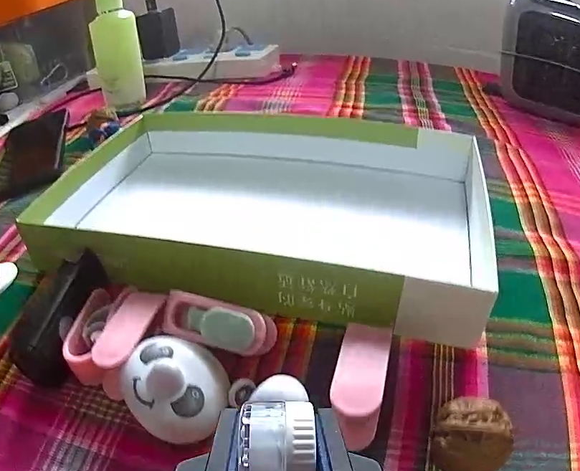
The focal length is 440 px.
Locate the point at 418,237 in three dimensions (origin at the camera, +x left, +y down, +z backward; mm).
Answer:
(-71, 0, -238)

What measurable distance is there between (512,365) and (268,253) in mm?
115

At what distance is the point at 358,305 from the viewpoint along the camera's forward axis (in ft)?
0.585

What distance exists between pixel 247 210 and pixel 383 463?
0.554 ft

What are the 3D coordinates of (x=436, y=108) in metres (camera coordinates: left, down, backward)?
(-0.143, -0.129, -0.408)

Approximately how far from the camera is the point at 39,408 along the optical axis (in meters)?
0.159

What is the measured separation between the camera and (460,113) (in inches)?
15.83

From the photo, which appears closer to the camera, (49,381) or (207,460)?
(207,460)

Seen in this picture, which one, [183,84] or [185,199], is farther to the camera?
[183,84]

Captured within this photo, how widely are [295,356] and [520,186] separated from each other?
0.703 feet

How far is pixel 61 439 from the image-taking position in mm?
147

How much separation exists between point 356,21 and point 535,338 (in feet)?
1.895

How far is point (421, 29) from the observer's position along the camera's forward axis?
60.2 cm

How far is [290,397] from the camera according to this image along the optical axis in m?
0.138

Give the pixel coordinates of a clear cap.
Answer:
(278, 452)

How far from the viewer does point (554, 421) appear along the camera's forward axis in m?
0.144

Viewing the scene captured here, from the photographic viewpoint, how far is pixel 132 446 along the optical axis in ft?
0.479

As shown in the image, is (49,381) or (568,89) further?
(568,89)
